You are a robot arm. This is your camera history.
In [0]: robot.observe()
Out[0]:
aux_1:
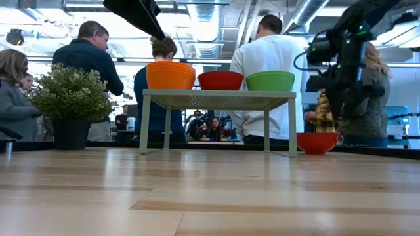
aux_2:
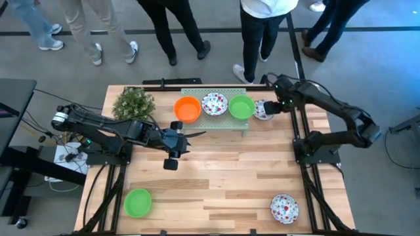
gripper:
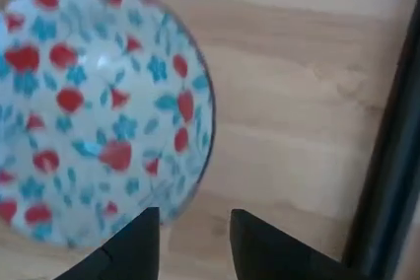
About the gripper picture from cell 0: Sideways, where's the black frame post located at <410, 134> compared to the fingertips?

Right 12.2 cm.

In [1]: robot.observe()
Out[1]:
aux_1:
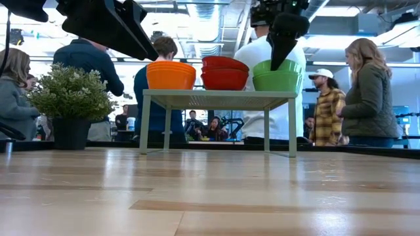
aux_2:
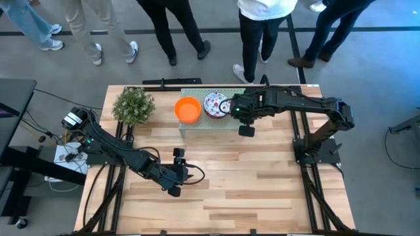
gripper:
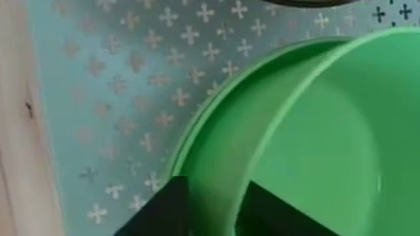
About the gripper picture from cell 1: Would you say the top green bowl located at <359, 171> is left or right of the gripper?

Right.

